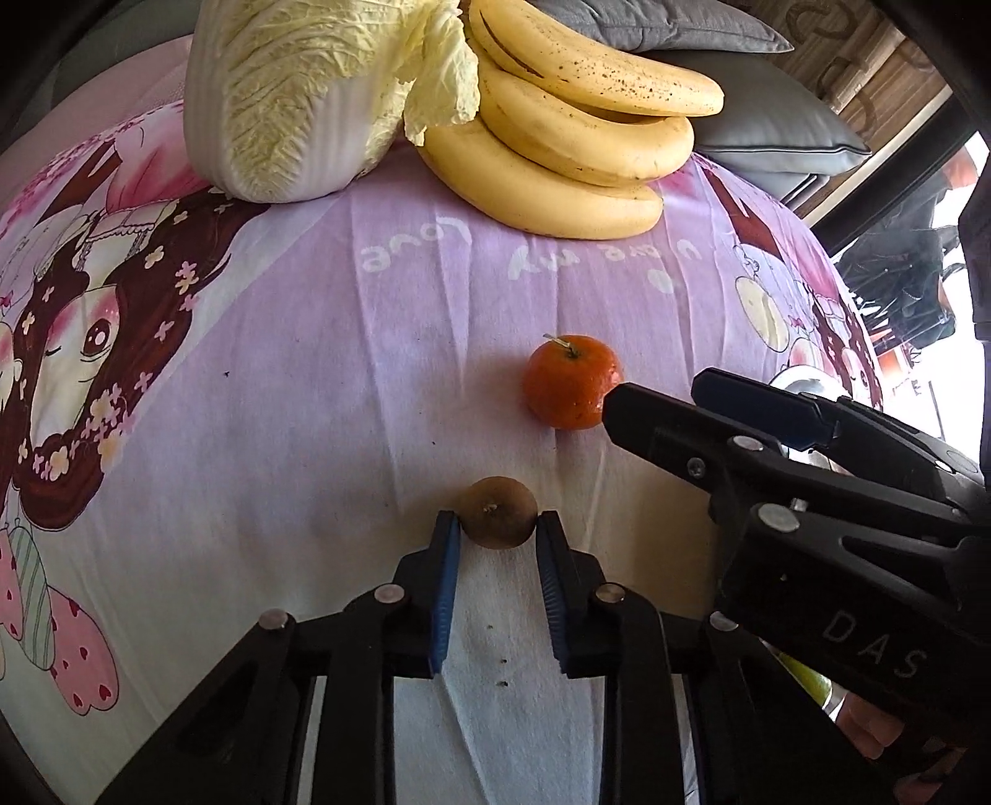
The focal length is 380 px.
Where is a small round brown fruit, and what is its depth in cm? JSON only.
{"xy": [497, 509], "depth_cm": 11.3}
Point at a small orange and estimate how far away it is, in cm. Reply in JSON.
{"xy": [569, 376], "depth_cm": 12.8}
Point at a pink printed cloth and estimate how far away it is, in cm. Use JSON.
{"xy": [246, 404], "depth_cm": 11.6}
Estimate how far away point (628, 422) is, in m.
0.102
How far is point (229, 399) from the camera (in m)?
0.115
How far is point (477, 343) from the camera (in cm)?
14.7
